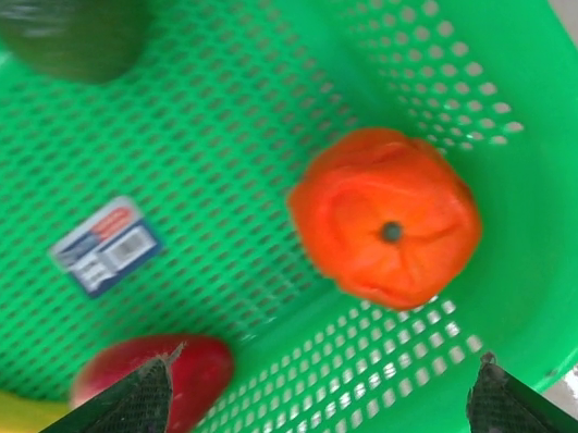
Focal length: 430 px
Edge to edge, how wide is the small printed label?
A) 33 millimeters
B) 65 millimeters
A
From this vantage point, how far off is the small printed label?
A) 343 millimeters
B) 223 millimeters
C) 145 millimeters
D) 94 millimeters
B
